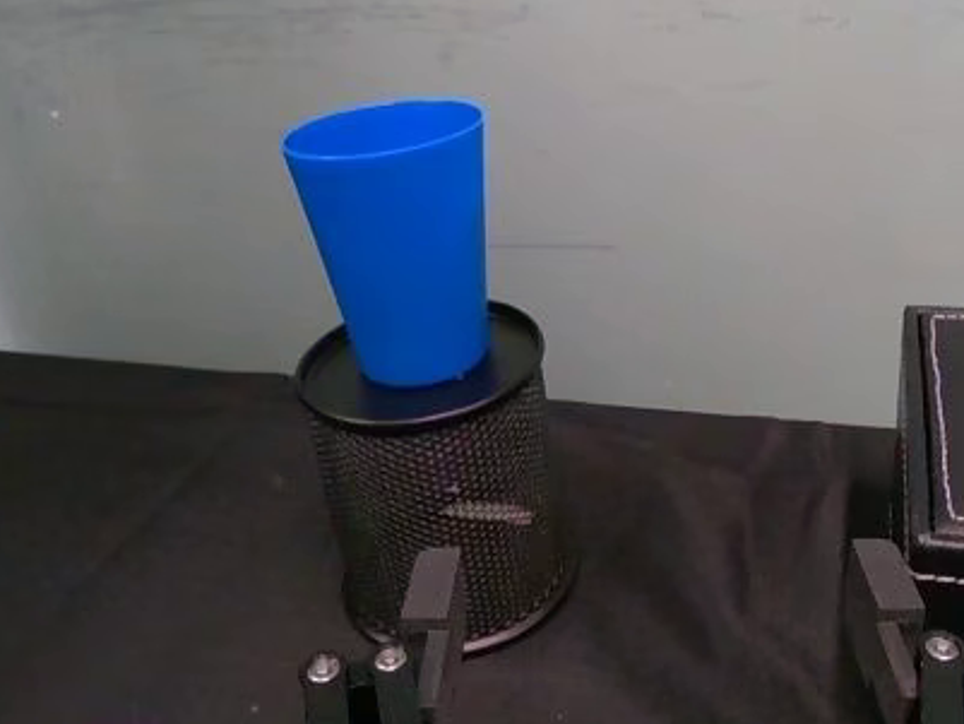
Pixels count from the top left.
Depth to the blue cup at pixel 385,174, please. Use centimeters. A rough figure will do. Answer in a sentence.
The z-distance from the camera to the blue cup at pixel 385,174 is 27 centimeters.
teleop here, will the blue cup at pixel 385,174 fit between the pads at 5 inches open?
Yes
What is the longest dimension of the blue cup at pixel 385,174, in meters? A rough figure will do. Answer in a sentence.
The span of the blue cup at pixel 385,174 along its longest direction is 0.09 meters.
